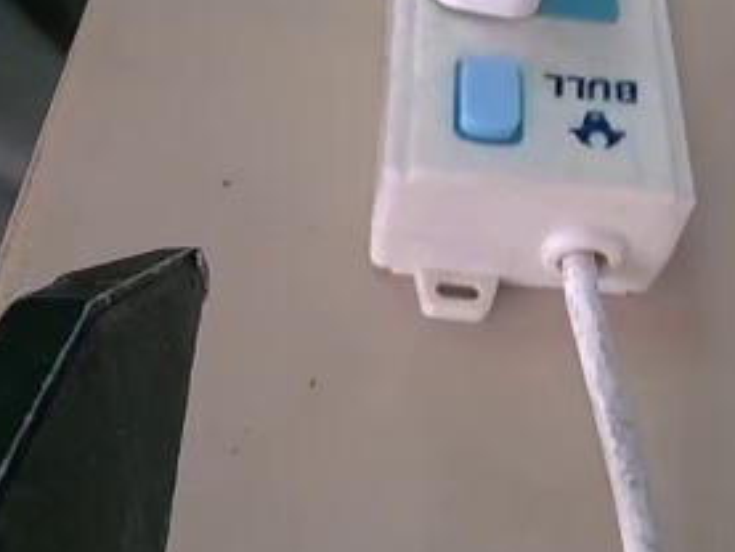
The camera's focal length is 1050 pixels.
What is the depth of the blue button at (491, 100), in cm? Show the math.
True size: about 1.2 cm
Opposite edges: (452, 100), (521, 100)
Size in pixels = 521 - 452 = 69 px
Depth = focal length * true size / size in pixels = 1050 * 1.2 / 69 = 18.3 cm
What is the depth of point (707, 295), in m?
0.220
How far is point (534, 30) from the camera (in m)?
0.200
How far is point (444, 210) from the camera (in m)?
0.182
